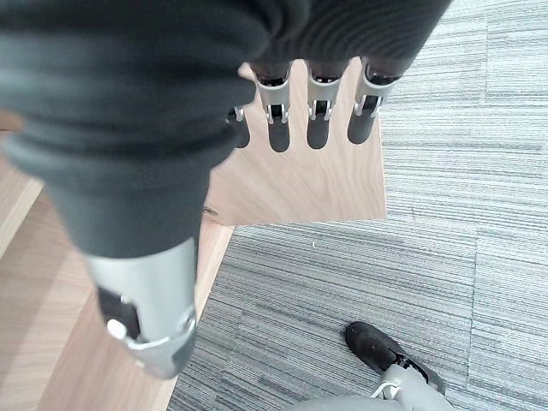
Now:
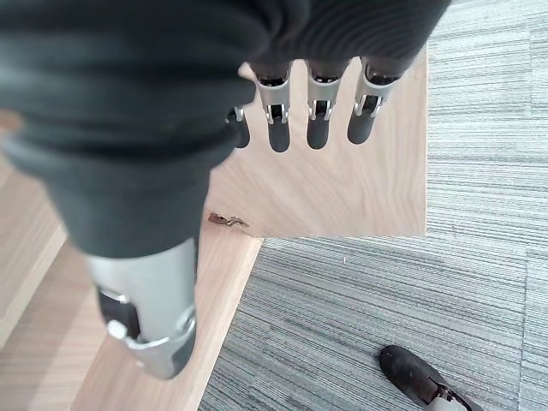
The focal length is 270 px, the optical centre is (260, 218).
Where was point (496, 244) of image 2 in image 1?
[450, 224]
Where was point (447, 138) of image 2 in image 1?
[408, 125]
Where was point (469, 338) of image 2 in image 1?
[425, 311]
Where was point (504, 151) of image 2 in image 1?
[460, 138]
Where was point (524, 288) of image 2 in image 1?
[474, 263]
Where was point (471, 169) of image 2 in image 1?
[430, 154]
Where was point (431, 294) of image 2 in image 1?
[391, 272]
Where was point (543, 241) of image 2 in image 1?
[491, 220]
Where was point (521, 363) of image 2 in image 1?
[471, 331]
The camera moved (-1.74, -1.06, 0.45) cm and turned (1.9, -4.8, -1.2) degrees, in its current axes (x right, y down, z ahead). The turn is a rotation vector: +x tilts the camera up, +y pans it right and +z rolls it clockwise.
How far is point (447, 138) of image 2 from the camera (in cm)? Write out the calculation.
In image 1: (408, 125)
Lens distortion: small
With the camera's turn undone = (408, 125) rotated by (-1.9, 4.8, 1.2) degrees = (439, 134)
Parallax in x = 439 - 447 = -8 px, too small to triangulate
Estimated depth ≈ 68.6 cm
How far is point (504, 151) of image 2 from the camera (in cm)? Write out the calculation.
In image 1: (460, 138)
Lens distortion: small
With the camera's turn undone = (460, 138) rotated by (-1.9, 4.8, 1.2) degrees = (497, 147)
Parallax in x = 497 - 504 = -7 px, too small to triangulate
Estimated depth ≈ 60.8 cm
